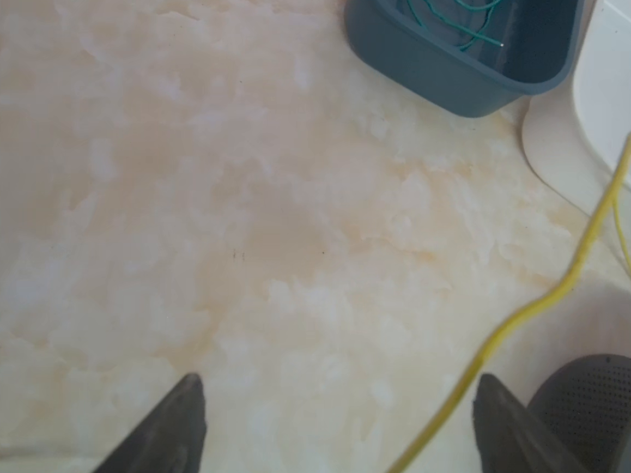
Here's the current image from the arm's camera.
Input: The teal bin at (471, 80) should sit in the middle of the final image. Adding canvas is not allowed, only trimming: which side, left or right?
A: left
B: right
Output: A
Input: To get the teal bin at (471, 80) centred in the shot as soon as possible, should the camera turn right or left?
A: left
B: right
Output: B
